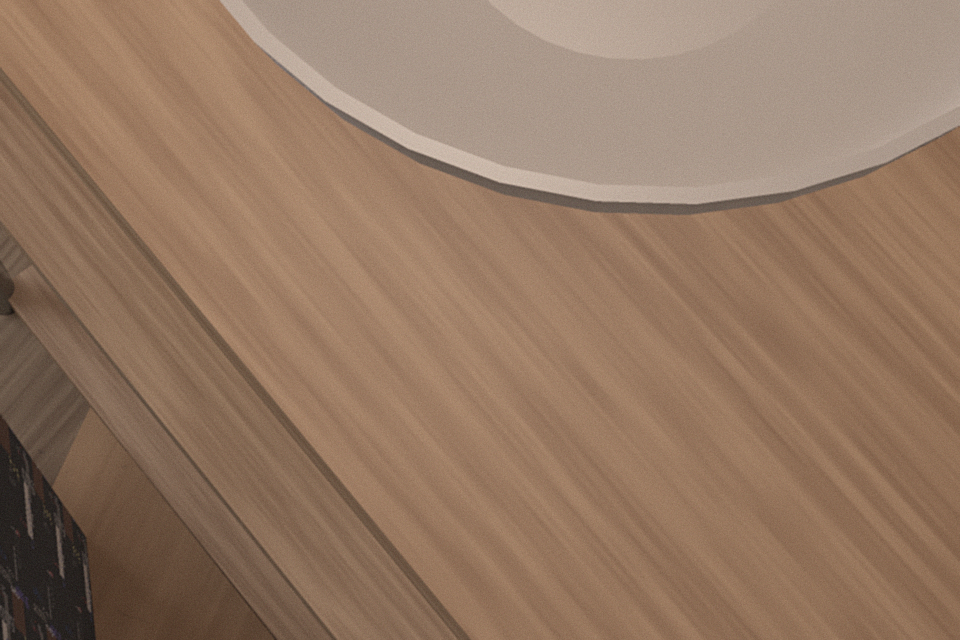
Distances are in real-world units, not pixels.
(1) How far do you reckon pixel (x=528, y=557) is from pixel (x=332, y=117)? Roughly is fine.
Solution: 4 inches
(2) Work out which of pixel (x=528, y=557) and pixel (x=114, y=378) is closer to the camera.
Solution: Pixel (x=528, y=557)
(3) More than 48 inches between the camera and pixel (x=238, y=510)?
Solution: No
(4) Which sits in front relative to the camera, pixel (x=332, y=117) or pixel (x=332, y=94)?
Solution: Pixel (x=332, y=94)
